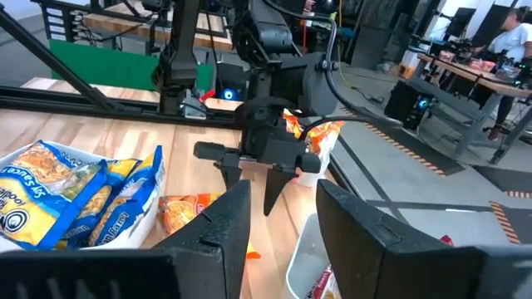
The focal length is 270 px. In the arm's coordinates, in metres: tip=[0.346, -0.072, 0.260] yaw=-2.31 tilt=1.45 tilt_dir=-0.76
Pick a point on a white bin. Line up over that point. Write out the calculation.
White bin: at (130, 239)
Where the gripper would land: below the picture
Offset right in the picture ≈ -0.125 m
Offset up in the picture ≈ 0.140 m
Picture right, in the arm's axes = (cos(yaw), sin(yaw)) = (cos(-2.31), sin(-2.31)) = (-0.674, -0.739)
Picture up, in the arm's axes = (-sin(yaw), cos(yaw)) = (0.739, -0.674)
Move = offset right · picture right + offset up · picture up = -0.125 · (-0.674, -0.739) + 0.140 · (0.739, -0.674) = (0.188, -0.002) m
Goal = tip + move = (0.346, -0.072) + (0.188, -0.002) = (0.534, -0.074) m
Length of the move = √(0.188² + (-0.002)²) = 0.188 m
Lined up already (within 0.02 m)? 0.188 ≥ 0.02, so no
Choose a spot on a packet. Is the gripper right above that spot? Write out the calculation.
Packet: at (130, 203)
Where the gripper would land: below the picture
Offset right in the picture ≈ -0.119 m
Offset up in the picture ≈ 0.128 m
Picture right, in the arm's axes = (cos(yaw), sin(yaw)) = (cos(-2.31), sin(-2.31)) = (-0.674, -0.739)
Picture up, in the arm's axes = (-sin(yaw), cos(yaw)) = (0.739, -0.674)
Move = offset right · picture right + offset up · picture up = -0.119 · (-0.674, -0.739) + 0.128 · (0.739, -0.674) = (0.175, 0.002) m
Goal = tip + move = (0.346, -0.072) + (0.175, 0.002) = (0.521, -0.070) m
Length of the move = √(0.175² + 0.002²) = 0.175 m
Lined up (within 0.02 m)? 0.175 ≥ 0.02, so no
